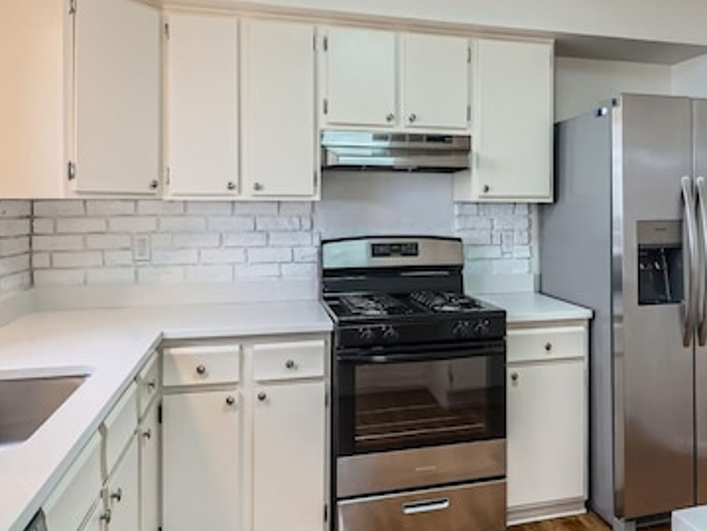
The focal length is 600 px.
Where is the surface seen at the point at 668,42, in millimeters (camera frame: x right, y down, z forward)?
(1622, -1149, 2795)

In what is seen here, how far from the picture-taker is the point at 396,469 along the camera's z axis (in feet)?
8.13

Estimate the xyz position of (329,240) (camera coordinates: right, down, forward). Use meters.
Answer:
(-0.10, -0.12, 2.83)

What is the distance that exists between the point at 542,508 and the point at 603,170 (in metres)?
1.57

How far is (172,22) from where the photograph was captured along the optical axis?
8.26ft

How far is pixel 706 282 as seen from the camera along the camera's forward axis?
7.98 feet

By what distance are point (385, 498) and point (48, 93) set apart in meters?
1.99

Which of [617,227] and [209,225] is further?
[209,225]

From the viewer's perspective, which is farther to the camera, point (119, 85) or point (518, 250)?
point (518, 250)

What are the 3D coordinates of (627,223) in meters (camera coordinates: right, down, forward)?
(1.18, -0.18, 2.42)

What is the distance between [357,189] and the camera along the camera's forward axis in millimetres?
2992

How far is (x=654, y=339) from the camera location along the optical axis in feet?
8.17

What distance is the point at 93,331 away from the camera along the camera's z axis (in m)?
2.36

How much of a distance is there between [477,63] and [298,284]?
137 centimetres

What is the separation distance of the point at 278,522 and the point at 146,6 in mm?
2133

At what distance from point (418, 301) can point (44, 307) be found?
1630mm

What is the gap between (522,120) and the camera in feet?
9.16

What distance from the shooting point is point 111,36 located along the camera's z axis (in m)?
2.36

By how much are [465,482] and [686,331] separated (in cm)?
116

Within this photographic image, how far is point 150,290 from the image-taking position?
2.88 m
